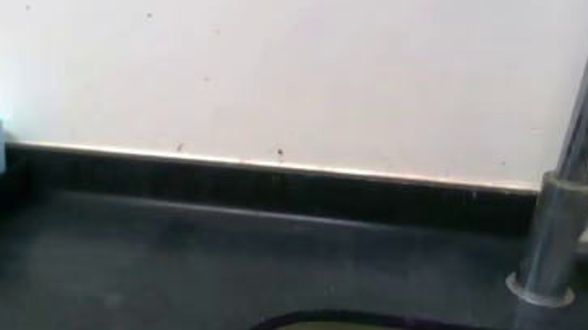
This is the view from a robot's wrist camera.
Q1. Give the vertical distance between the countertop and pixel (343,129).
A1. It's 9.2 centimetres up.

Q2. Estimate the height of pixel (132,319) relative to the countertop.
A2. It's 0.0 centimetres up.

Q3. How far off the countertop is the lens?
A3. It's 24.3 centimetres up.

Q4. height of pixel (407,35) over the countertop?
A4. It's 17.8 centimetres up.

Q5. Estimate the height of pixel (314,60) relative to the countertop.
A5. It's 15.4 centimetres up.

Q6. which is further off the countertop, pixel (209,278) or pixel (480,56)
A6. Pixel (480,56) is higher.

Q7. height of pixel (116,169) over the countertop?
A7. Its height is 3.6 centimetres.

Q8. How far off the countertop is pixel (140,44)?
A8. Its height is 16.1 centimetres.

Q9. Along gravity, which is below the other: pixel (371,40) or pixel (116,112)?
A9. It's pixel (116,112).

